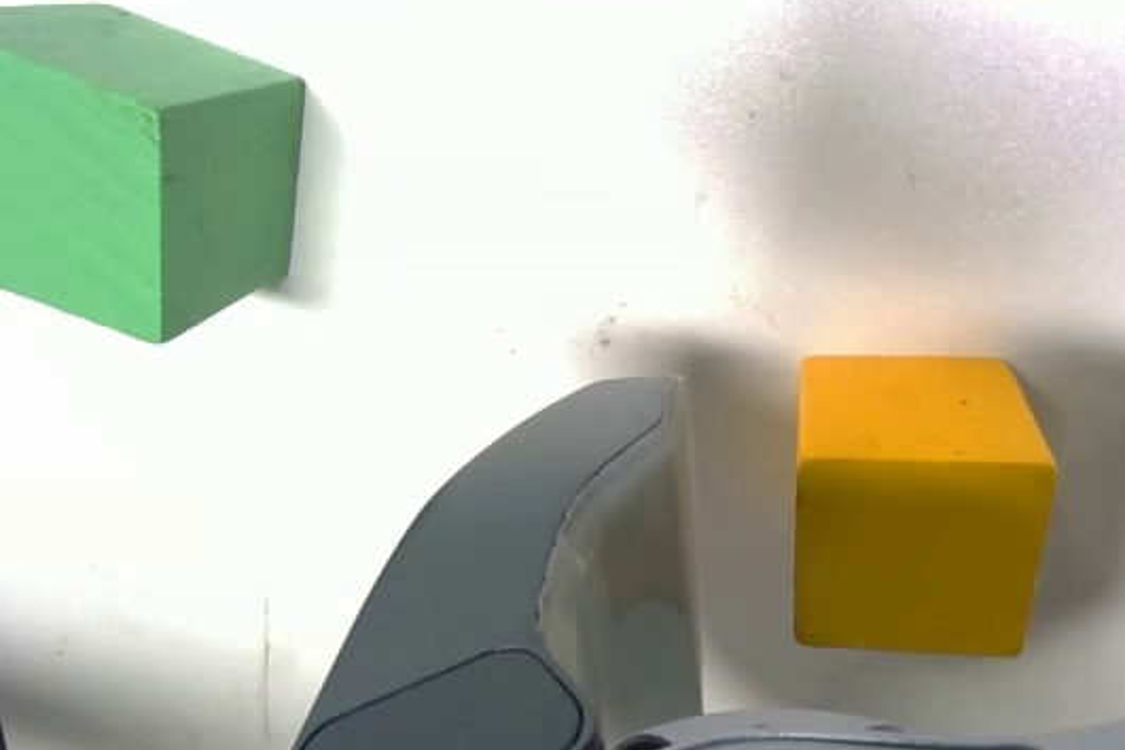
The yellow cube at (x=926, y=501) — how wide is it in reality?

3.6cm

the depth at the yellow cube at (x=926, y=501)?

11.8cm

